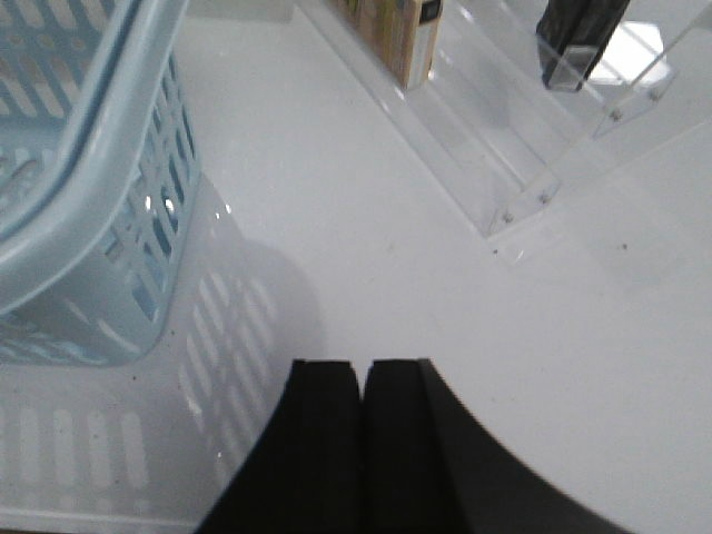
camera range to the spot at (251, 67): 44.7 cm
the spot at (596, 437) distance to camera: 31.7 cm
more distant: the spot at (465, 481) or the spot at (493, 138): the spot at (493, 138)
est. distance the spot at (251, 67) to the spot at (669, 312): 35.3 cm
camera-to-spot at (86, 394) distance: 32.6 cm
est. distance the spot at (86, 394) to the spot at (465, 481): 30.9 cm
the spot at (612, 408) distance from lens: 32.5 cm
